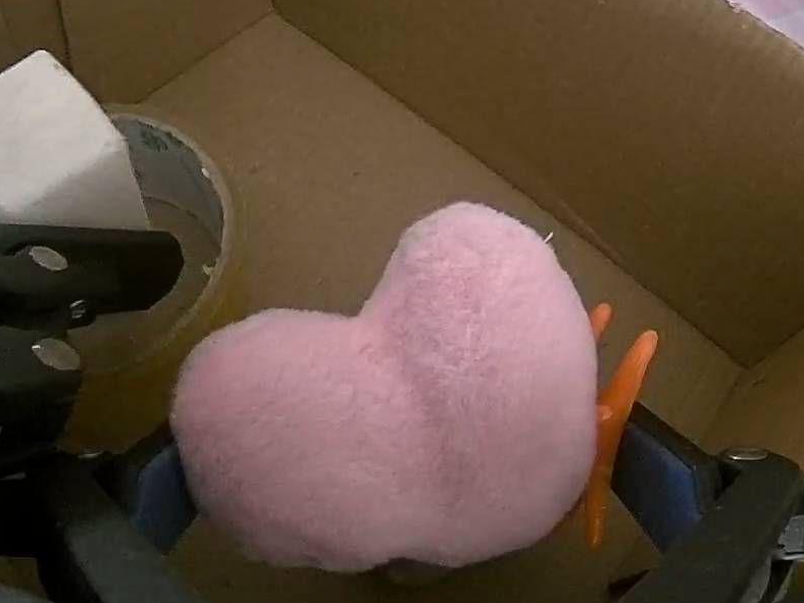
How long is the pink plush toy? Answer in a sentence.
Judging from the image, the pink plush toy is about 6 cm long.
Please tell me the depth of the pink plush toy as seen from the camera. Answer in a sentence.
The pink plush toy has a depth from the camera of 10 cm.
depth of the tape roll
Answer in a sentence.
The tape roll appears at a camera distance of 22 cm.
